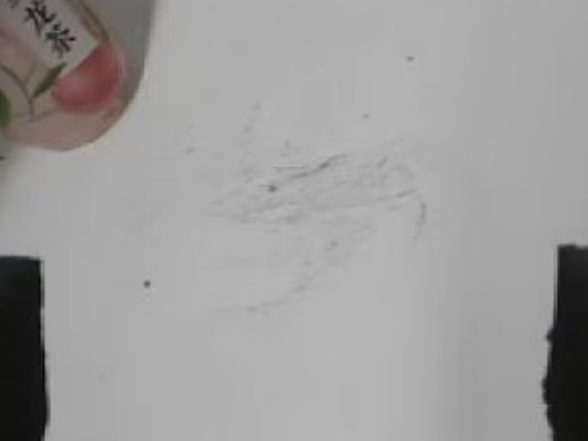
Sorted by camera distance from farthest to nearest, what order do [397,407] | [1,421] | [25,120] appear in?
1. [25,120]
2. [397,407]
3. [1,421]

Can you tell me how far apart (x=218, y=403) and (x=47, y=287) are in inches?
3.49

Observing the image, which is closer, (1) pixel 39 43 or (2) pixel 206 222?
(1) pixel 39 43

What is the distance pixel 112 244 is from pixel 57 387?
5.8cm

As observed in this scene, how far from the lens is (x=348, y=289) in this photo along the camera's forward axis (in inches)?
14.76

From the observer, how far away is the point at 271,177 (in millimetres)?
398

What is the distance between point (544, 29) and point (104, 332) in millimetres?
209

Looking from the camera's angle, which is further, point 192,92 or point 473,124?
point 192,92

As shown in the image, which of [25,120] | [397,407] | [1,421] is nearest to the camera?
[1,421]

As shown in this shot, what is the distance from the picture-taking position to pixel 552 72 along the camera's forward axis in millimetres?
381

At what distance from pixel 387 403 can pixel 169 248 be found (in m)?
0.11

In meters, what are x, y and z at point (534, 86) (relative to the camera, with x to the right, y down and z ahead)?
(0.093, -0.052, 0.381)

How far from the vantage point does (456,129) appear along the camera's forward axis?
384 mm

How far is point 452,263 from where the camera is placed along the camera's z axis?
1.205 ft

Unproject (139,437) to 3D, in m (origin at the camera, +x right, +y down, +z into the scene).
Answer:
(-0.056, 0.079, 0.378)

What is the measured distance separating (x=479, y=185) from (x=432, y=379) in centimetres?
7.3

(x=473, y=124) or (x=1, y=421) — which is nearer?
(x=1, y=421)

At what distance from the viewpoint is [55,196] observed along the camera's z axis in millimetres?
421

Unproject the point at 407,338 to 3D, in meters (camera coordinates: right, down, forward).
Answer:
(0.041, 0.042, 0.363)

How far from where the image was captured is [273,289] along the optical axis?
0.38 meters

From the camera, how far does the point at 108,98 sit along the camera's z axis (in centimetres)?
40.7

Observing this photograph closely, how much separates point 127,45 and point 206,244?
4.10 inches

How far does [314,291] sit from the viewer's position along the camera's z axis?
378mm
